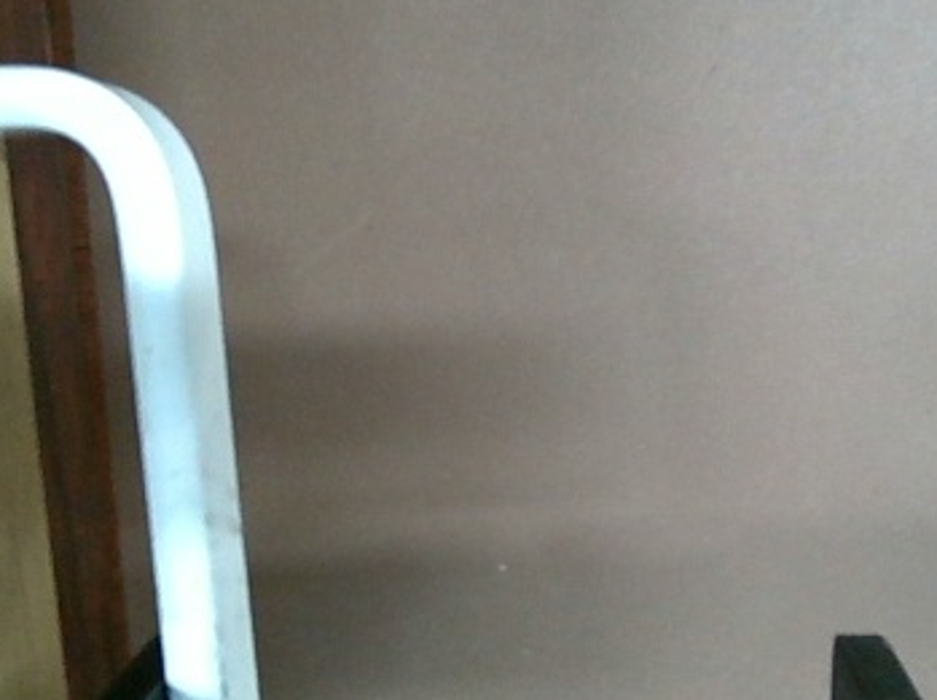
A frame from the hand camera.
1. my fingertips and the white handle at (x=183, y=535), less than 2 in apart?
Nope
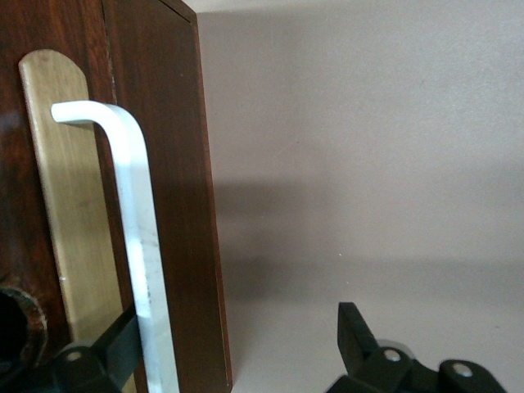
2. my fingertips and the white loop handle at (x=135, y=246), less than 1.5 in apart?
Nope
